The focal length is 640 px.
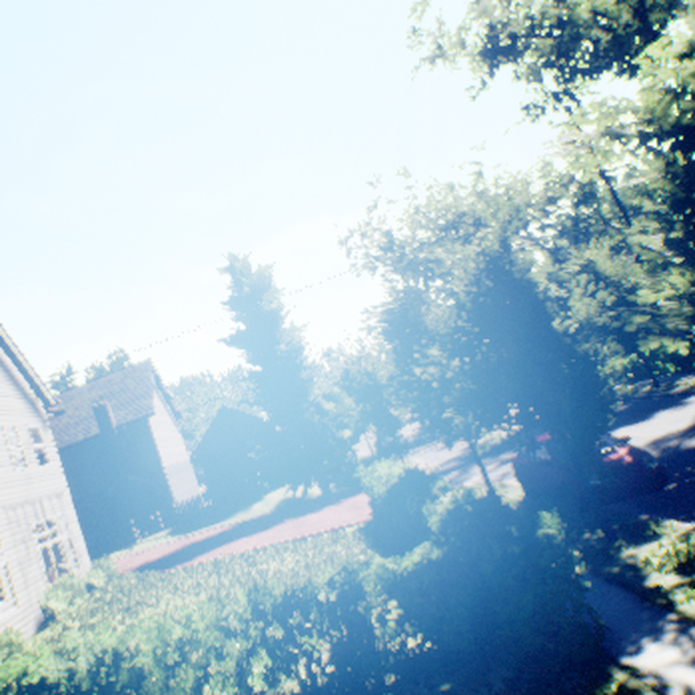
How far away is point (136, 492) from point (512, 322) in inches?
1298

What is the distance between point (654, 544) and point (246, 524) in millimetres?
22754

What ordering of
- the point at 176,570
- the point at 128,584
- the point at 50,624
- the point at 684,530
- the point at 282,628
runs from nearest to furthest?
1. the point at 282,628
2. the point at 684,530
3. the point at 50,624
4. the point at 128,584
5. the point at 176,570

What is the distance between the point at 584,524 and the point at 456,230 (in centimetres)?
2929

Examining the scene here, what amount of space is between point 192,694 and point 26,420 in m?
15.1

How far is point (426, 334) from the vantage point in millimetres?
20431

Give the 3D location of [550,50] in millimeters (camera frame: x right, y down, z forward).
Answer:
(8147, -12364, 27434)

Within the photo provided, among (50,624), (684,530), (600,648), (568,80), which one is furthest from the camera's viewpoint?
(568,80)

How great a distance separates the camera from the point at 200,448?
132 ft

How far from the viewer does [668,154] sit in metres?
6.60

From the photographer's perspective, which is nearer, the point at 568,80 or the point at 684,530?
the point at 684,530

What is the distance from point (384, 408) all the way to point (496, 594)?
2950 centimetres

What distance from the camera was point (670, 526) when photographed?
41.6 feet

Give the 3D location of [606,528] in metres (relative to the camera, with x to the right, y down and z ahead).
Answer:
(4.64, 3.30, 13.10)

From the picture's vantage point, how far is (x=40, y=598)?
17.6 meters

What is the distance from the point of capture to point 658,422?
78.2ft

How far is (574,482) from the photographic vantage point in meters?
15.4

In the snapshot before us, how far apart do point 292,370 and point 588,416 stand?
23.7 meters

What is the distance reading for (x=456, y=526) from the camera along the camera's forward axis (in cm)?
1074

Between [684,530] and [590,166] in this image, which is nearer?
[590,166]

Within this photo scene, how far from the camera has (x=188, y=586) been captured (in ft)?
62.9

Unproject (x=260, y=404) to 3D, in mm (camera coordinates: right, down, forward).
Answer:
(-5068, 3109, 35664)

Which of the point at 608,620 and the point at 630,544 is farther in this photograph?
the point at 630,544
